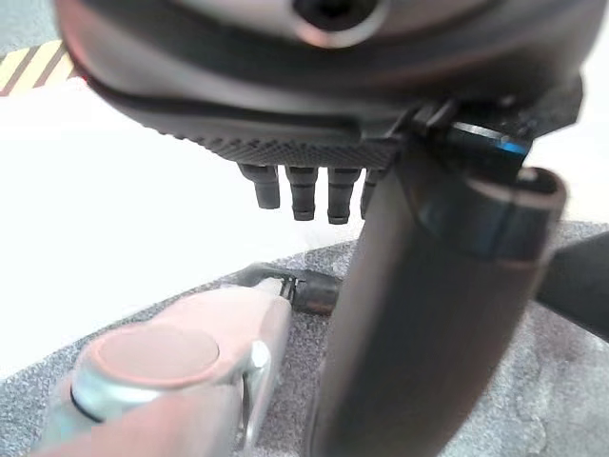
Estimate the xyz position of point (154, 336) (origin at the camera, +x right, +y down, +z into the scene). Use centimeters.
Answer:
(-10.0, 6.0, 17.9)

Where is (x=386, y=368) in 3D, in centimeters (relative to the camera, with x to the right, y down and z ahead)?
(1.8, 3.3, 7.2)

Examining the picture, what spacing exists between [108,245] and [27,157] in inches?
8.60

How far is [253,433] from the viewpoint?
0.177 metres

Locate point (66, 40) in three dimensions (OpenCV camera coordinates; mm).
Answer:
(-43, -34, 49)

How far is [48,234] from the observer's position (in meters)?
0.493

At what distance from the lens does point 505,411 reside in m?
0.516

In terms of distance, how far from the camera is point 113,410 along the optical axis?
135 millimetres

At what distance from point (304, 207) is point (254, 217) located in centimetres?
32.8

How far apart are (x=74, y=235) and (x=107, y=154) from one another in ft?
0.497

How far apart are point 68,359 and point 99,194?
279 mm

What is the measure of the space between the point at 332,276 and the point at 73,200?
471 mm

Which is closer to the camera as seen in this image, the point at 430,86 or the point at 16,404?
the point at 430,86

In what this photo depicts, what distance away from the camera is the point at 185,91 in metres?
0.055

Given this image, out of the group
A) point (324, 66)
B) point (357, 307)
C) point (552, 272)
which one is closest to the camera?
point (324, 66)

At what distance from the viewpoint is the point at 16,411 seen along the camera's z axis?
1.495ft

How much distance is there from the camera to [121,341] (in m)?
0.165

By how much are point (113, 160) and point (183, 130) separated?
1.865 ft

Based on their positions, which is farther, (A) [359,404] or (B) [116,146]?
(B) [116,146]

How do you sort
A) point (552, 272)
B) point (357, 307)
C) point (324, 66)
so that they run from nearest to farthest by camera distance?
1. point (324, 66)
2. point (357, 307)
3. point (552, 272)

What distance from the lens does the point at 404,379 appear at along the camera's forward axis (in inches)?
2.80

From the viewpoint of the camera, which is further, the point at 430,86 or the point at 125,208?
the point at 125,208

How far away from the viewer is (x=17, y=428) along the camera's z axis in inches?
17.83
